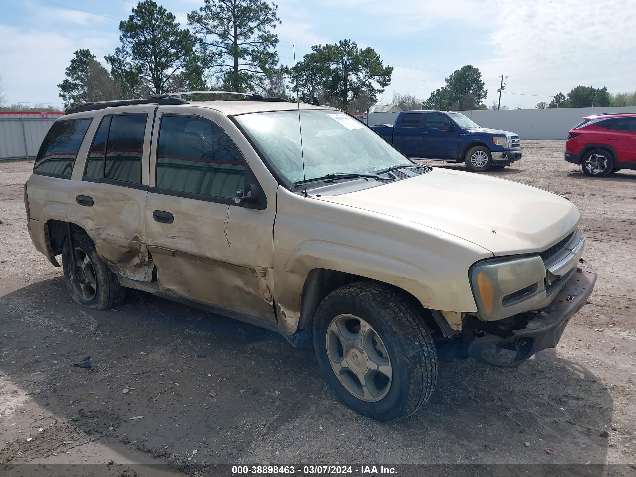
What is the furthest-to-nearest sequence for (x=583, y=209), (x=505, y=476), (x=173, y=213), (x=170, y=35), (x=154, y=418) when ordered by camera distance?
(x=170, y=35), (x=583, y=209), (x=173, y=213), (x=154, y=418), (x=505, y=476)

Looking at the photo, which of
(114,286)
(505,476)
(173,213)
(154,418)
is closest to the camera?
(505,476)

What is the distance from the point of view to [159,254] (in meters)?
3.97

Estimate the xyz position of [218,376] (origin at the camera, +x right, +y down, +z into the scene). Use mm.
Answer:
(-721, 996, 3666)

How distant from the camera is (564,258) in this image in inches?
122

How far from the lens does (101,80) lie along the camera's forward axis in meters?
48.8

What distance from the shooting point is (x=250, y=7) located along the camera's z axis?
1469 inches

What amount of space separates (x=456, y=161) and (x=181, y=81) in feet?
95.1

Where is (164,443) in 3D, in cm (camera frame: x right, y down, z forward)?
(-90, 120, 295)

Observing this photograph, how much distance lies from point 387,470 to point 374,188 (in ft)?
5.69

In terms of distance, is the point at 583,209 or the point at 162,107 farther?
the point at 583,209

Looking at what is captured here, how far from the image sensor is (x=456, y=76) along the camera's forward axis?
73.3 meters

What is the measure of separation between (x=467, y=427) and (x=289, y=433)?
3.48 ft

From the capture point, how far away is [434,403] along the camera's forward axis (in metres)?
3.28

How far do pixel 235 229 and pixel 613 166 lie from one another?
13.3m

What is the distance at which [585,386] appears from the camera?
3428 millimetres

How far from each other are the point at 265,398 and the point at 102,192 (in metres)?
2.33

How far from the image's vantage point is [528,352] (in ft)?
9.22

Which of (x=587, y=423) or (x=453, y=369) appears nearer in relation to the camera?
(x=587, y=423)

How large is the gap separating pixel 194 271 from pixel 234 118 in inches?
45.7

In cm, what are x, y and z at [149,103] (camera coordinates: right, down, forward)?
(-142, -114, 429)

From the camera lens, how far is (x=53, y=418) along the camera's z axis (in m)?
3.23

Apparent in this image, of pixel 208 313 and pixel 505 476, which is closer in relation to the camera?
pixel 505 476
